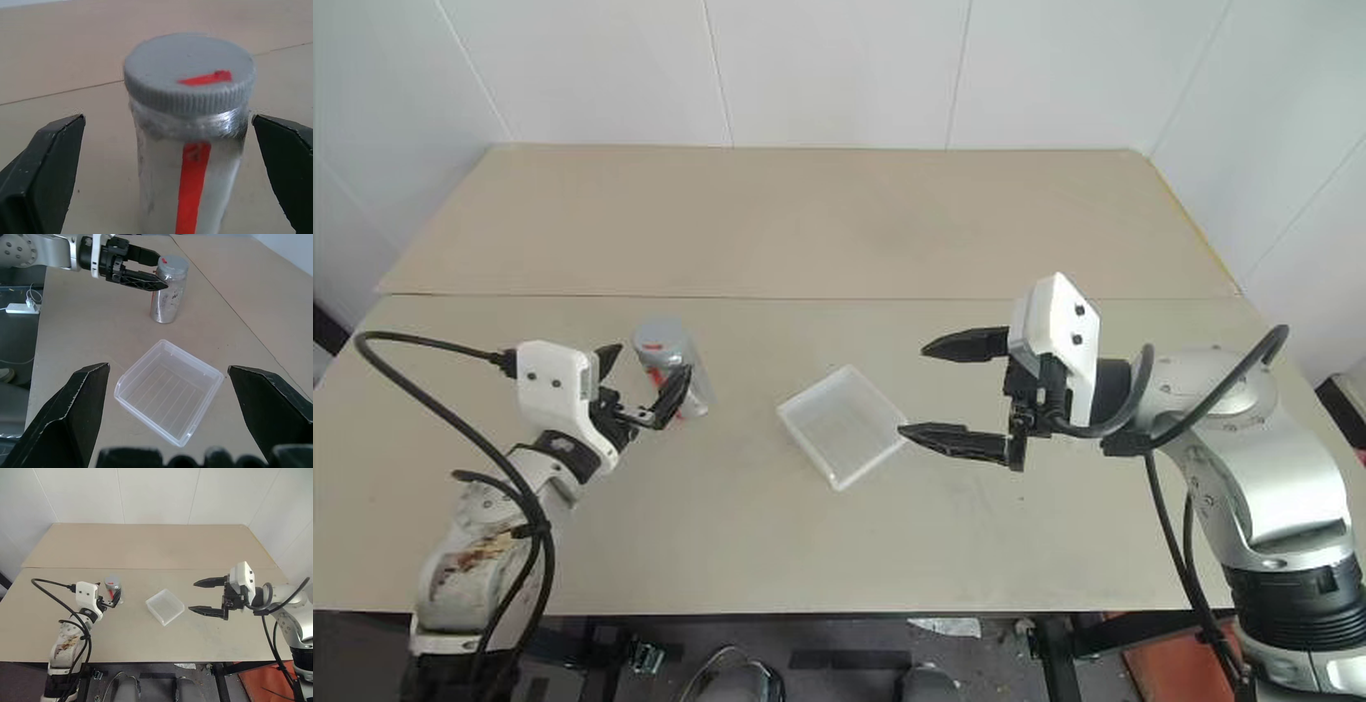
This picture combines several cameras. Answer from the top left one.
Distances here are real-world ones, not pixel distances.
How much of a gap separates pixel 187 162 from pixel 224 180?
25mm

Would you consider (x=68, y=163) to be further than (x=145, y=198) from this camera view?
No

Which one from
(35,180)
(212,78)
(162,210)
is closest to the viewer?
(35,180)

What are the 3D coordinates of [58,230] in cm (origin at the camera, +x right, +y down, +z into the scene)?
(-2.8, 3.3, 7.3)

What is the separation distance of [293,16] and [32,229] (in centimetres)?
51.0

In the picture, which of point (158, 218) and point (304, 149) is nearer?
point (304, 149)

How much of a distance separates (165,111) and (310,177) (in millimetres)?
44

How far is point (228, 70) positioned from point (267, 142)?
2.9 centimetres

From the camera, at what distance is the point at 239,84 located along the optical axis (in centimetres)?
8.1

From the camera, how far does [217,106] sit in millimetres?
80

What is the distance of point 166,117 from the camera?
84mm

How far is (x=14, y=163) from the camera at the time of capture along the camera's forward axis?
64 mm

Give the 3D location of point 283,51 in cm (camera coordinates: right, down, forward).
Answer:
(17.2, -8.9, 34.5)

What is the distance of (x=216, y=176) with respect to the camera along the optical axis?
10.4 cm

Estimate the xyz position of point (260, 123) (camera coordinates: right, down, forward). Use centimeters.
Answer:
(3.7, 0.2, 9.3)

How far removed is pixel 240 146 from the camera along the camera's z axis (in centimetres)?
10.2

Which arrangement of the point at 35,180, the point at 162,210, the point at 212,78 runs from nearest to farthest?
the point at 35,180, the point at 212,78, the point at 162,210

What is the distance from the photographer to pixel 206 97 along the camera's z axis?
77 millimetres

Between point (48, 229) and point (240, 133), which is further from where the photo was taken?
point (240, 133)

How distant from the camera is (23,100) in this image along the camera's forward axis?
0.272 m

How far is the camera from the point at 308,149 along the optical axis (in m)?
0.071

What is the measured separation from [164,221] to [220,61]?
0.085 meters

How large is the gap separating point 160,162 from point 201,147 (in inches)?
0.75
